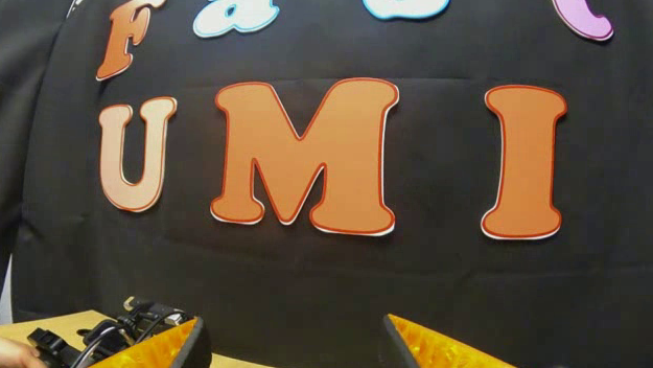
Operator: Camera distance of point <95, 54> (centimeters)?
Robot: 80.4 cm
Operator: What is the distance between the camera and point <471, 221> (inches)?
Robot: 19.7 in
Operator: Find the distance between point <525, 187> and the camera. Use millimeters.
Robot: 469 mm
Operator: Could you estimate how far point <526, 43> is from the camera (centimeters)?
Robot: 47.0 cm
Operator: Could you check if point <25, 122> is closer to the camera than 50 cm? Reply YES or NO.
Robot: NO
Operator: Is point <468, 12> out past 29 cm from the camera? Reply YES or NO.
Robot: YES
